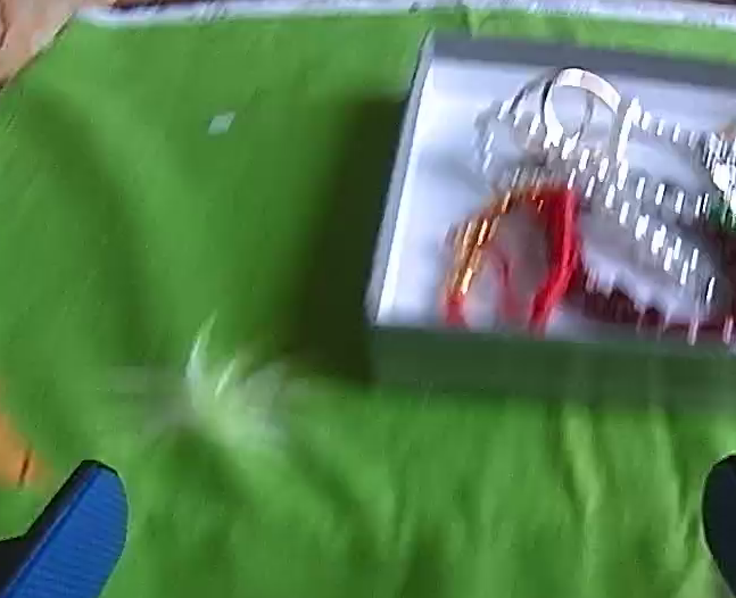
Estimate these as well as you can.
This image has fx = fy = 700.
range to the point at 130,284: 22.7 cm
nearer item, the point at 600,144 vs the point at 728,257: the point at 728,257
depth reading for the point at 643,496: 16.6 cm
